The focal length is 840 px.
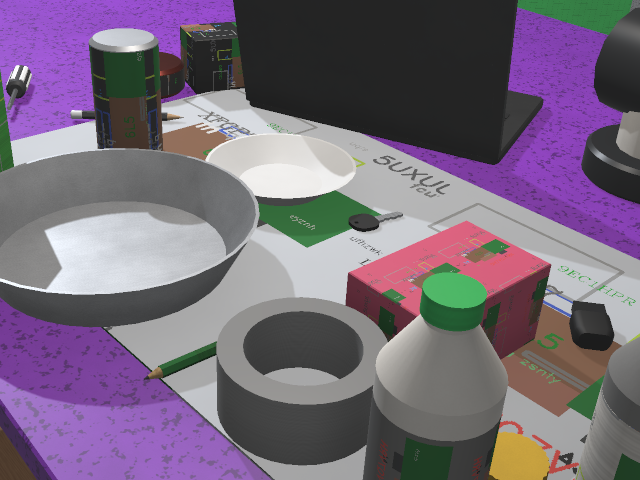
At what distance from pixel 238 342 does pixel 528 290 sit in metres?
0.21

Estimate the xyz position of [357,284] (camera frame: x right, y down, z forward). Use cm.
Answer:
(2.5, 3.0, 56.8)

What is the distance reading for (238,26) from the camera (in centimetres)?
93.1

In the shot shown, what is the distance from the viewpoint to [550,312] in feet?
2.17

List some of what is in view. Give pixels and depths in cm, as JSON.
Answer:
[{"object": "key", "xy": [370, 221], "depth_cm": 76.6}]

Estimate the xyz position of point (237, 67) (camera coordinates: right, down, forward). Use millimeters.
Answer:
(-102, -213, 1037)

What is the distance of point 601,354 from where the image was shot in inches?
24.34

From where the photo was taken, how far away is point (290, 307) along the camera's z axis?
565 millimetres

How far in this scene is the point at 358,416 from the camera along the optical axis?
503mm

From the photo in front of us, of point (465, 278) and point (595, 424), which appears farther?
point (595, 424)

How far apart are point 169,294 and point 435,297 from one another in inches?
10.59

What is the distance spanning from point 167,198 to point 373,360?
1.062 feet

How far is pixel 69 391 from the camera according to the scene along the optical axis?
1.823ft

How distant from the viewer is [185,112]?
38.41 inches

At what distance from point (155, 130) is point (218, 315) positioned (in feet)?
0.93

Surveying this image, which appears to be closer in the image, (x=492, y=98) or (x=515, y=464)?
(x=515, y=464)

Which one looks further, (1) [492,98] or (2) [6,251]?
(1) [492,98]

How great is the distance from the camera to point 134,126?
82.6 centimetres
